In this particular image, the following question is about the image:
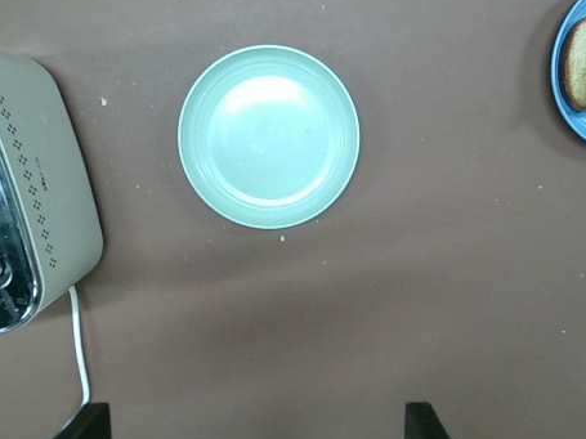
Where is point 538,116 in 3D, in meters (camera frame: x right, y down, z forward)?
(0.286, -0.120, 0.580)

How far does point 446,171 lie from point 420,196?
4.1cm

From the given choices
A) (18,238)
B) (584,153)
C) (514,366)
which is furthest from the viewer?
(514,366)

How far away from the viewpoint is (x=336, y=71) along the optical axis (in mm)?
560

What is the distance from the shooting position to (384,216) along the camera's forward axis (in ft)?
1.953

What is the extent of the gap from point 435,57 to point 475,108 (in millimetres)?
75

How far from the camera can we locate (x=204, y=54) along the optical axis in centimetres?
55.0

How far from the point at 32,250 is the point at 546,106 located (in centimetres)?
56.0

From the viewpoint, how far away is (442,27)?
556 millimetres

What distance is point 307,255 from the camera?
1.969 feet

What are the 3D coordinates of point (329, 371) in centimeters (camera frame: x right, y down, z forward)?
(4.6, 19.3, 63.1)

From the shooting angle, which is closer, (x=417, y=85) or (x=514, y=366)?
(x=417, y=85)

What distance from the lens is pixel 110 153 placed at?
0.566 meters

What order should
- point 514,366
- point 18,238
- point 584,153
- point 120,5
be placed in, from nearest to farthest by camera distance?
point 18,238 → point 120,5 → point 584,153 → point 514,366

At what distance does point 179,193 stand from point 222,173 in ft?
0.187

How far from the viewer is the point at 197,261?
1.956 ft

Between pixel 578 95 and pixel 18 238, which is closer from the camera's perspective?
pixel 18 238

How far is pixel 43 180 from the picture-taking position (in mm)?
450

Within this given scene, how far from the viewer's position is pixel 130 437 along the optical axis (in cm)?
63.8

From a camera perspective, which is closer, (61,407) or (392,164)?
(392,164)

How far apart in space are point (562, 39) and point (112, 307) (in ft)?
1.979

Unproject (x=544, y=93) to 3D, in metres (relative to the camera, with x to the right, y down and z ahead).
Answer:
(0.290, -0.146, 0.575)

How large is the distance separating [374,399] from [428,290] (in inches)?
6.31
